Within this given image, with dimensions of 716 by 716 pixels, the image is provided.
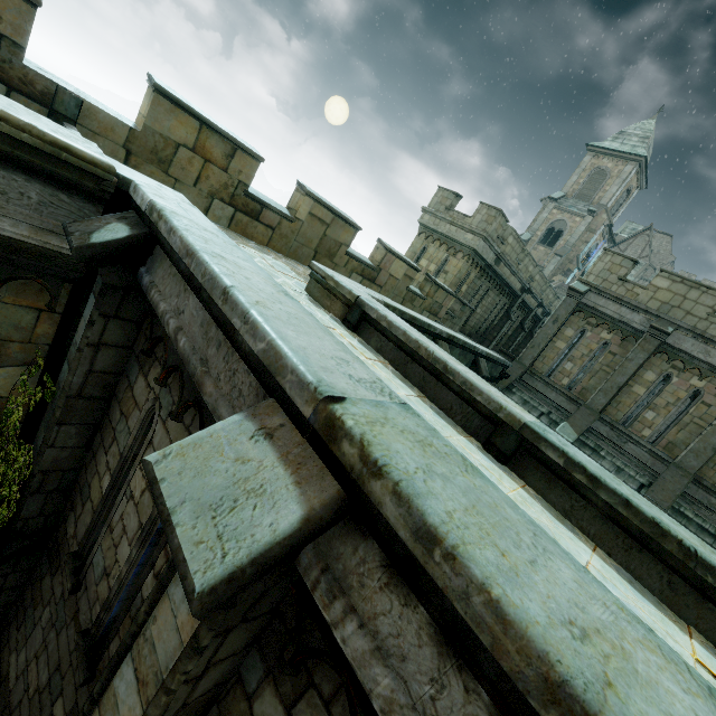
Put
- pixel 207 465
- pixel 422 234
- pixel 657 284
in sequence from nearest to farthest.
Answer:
pixel 207 465 → pixel 657 284 → pixel 422 234

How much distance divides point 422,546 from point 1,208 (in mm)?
4886

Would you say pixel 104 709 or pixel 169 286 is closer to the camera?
pixel 104 709

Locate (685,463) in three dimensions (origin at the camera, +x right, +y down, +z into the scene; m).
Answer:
(11.19, 3.62, 12.24)

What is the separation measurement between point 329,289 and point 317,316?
1087 mm

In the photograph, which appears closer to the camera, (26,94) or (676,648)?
(676,648)

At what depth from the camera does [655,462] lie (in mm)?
12898

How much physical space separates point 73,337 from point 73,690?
380 centimetres

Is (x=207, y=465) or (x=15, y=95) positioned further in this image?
(x=15, y=95)

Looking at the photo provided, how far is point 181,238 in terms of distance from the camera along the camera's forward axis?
2.98 metres

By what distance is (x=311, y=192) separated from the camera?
9.38 metres

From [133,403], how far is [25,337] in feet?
5.85

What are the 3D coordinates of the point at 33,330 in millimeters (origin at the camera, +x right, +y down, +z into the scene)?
(-3989, -336, 4395)

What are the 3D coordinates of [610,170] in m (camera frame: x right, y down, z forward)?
(24.77, -18.40, 35.16)

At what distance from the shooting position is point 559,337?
15.5 meters

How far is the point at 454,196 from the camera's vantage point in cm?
1833

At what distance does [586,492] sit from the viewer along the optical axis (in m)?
3.74

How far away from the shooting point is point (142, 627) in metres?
2.23

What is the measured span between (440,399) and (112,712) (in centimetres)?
416

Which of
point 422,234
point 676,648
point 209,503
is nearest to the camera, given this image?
point 209,503

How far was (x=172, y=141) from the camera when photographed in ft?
23.2

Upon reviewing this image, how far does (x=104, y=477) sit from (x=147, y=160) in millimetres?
6061

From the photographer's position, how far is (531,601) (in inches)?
46.4
